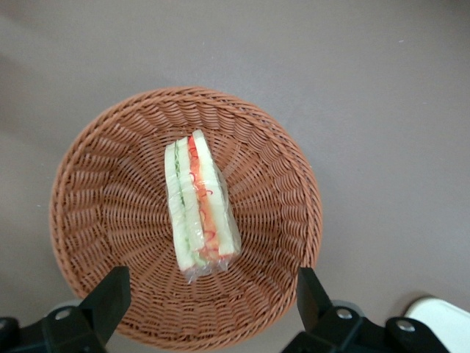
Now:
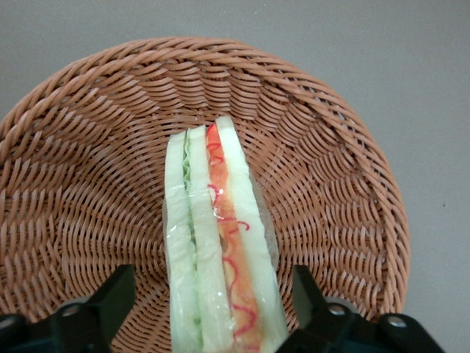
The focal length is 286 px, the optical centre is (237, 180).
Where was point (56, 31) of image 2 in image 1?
[87, 87]
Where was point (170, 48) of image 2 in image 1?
[159, 96]
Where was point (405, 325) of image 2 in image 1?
on the gripper
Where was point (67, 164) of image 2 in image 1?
[105, 171]
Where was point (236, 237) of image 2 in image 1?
[205, 198]
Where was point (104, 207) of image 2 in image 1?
[130, 196]
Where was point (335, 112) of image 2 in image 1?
[263, 121]
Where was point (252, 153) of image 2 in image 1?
[220, 150]
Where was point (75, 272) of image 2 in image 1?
[117, 240]
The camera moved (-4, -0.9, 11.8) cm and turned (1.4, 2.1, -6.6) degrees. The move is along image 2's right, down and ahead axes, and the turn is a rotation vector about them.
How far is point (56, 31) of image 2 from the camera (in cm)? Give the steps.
Same point in image 1: (87, 87)
Lens distortion: small
With the camera's turn undone = (87, 87) rotated by (-1.4, -2.1, 6.6) degrees = (86, 76)
Parallax in y = 76 - 31 = 45 px
Pixels from centre = 76 - 180 = -104 px
Depth = (focal length * move down - pixels from centre * move ahead) / parallax = (286 * (-0.9) - (-104) * 11.8) / 45 = (-257.4 - (-1227.2)) / 45 = 969.8 / 45 = 21.6 cm
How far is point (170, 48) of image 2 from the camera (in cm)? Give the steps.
Same point in image 1: (159, 96)
Lens distortion: small
With the camera's turn undone = (159, 96) rotated by (-1.4, -2.1, 6.6) degrees = (158, 94)
Parallax in y = 94 - 48 = 46 px
Pixels from centre = 94 - 180 = -86 px
Depth = (focal length * move down - pixels from centre * move ahead) / parallax = (286 * (-0.9) - (-86) * 11.8) / 46 = (-257.4 - (-1014.8)) / 46 = 757.4 / 46 = 16.5 cm
